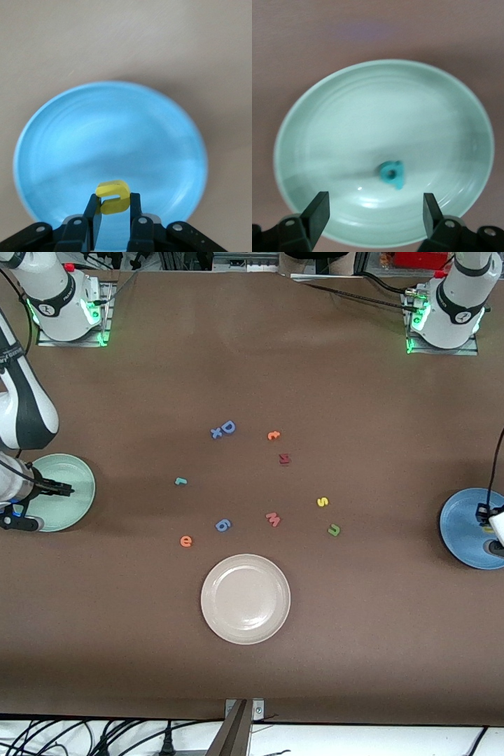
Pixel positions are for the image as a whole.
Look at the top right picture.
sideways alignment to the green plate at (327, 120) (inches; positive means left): 1.8
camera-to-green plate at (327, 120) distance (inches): 7.2
